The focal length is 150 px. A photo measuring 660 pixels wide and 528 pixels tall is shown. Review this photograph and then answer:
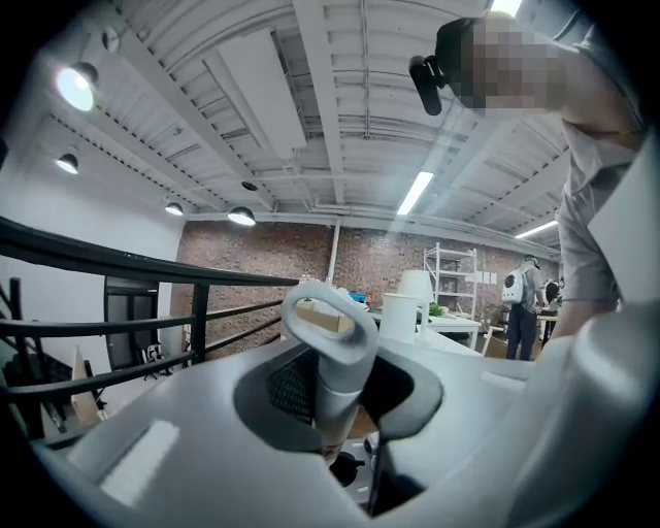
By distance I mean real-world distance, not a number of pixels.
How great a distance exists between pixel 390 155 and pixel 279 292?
11.549 ft

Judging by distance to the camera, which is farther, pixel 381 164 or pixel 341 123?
pixel 381 164

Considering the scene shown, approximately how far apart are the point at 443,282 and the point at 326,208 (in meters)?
3.178

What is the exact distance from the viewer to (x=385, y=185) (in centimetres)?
276.7

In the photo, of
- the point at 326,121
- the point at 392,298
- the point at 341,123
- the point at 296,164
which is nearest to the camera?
the point at 392,298

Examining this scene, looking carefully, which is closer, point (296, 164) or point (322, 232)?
point (296, 164)

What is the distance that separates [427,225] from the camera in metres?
3.391

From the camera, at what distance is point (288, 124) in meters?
1.423

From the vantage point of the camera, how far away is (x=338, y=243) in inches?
141.16

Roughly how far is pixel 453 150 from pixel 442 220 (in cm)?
165.6

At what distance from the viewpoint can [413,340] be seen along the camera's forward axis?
52.6 centimetres

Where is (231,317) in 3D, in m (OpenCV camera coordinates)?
(-2.593, 1.577, 3.586)

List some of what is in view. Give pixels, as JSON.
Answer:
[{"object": "broom handle", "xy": [332, 340]}]

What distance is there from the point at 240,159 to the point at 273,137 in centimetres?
127.3

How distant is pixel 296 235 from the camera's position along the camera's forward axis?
375.5 centimetres

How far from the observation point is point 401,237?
343.7 centimetres

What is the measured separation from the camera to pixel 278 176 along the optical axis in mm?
2325

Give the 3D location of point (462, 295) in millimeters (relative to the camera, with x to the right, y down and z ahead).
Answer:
(2658, 759, 2522)
